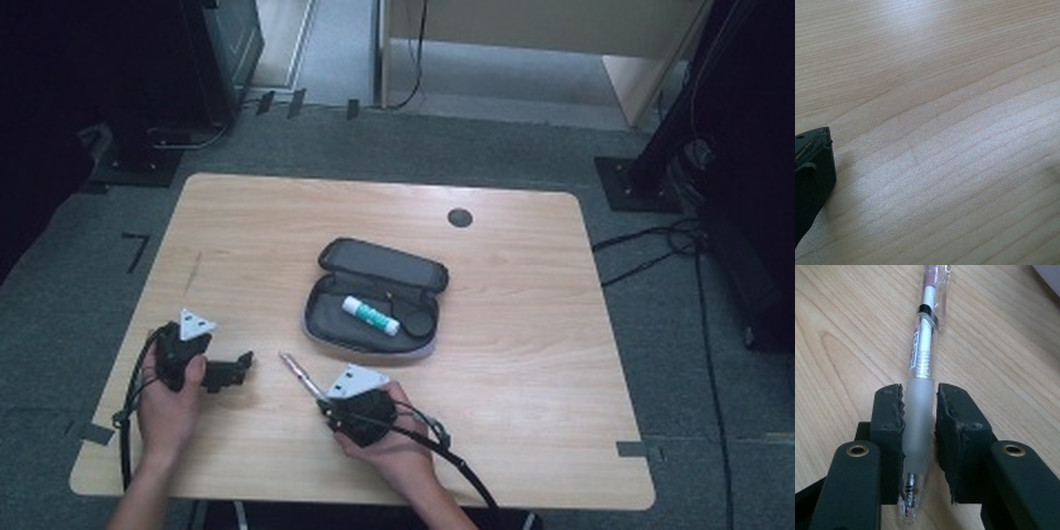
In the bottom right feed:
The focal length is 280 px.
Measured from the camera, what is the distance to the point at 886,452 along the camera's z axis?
7.2 cm

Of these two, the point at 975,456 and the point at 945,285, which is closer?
the point at 975,456

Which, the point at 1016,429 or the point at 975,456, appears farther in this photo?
the point at 1016,429

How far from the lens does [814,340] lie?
5.17 inches

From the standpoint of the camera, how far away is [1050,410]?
0.12m

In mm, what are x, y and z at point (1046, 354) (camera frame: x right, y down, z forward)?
(56, -21, 136)

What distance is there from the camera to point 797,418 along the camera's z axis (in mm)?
111

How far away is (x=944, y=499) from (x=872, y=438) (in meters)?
0.04

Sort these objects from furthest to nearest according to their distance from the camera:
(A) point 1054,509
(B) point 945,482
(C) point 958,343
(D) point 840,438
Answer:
(C) point 958,343, (D) point 840,438, (B) point 945,482, (A) point 1054,509

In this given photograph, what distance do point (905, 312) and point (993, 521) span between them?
0.359ft

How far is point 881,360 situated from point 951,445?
6.5 cm

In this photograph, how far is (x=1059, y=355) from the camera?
0.14 metres

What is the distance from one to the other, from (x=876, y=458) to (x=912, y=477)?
0.02m

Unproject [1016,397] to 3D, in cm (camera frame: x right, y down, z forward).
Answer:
(3.8, 0.0, 12.3)

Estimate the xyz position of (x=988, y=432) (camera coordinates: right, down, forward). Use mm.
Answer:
(15, 9, 73)

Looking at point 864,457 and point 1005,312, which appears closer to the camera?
point 864,457

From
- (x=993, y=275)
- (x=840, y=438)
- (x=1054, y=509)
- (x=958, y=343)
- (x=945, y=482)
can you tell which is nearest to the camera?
(x=1054, y=509)

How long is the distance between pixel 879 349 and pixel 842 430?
1.73 inches

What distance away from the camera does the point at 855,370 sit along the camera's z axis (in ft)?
0.41

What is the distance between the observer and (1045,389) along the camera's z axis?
0.413 ft

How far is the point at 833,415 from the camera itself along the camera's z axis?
0.11m

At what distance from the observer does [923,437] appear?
0.09 m
